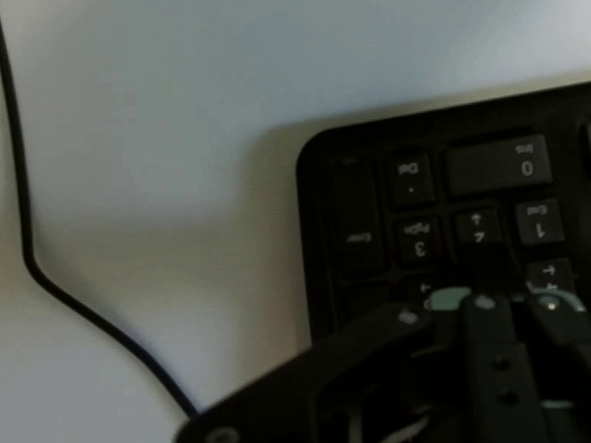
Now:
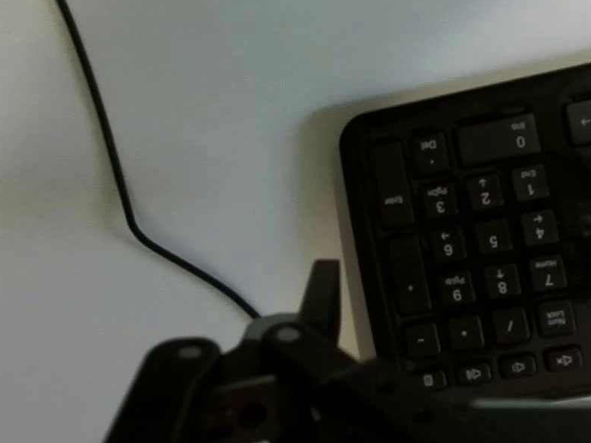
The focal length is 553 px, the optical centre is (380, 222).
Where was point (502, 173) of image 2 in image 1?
[502, 208]
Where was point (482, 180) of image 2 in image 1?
[475, 216]
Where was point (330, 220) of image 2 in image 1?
[280, 265]
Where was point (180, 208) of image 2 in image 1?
[93, 242]
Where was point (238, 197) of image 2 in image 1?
[167, 231]
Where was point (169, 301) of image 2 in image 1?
[65, 363]
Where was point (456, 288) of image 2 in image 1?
hidden
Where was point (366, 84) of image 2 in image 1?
[336, 98]
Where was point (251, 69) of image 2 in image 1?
[198, 76]
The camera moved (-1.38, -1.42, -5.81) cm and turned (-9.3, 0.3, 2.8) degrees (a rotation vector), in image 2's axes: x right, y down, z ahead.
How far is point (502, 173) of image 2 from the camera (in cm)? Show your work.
Match in image 1: (502, 208)
Lens distortion: small
With the camera's turn undone = (502, 208) rotated by (9.3, -0.3, -2.8) degrees = (498, 111)
Shift in y = 111 − 173 = -62 px
Pixels from centre = 111 − 222 = -111 px
Depth = (focal length × move down − pixels from centre × move ahead) ÷ shift = (553 × (-1.42) − (-111) × (-5.81)) ÷ (-62) = (-785.26 − 644.91) ÷ (-62) = -1430.17 ÷ (-62) = 23.1 cm
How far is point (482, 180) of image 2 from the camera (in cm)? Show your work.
Match in image 1: (475, 216)
Lens distortion: small
With the camera's turn undone = (475, 216) rotated by (9.3, -0.3, -2.8) degrees = (471, 121)
Shift in y = 121 − 180 = -59 px
Pixels from centre = 121 − 222 = -101 px
Depth = (focal length × move down − pixels from centre × move ahead) ÷ shift = (553 × (-1.42) − (-101) × (-5.81)) ÷ (-59) = (-785.26 − 586.81) ÷ (-59) = -1372.07 ÷ (-59) = 23.3 cm
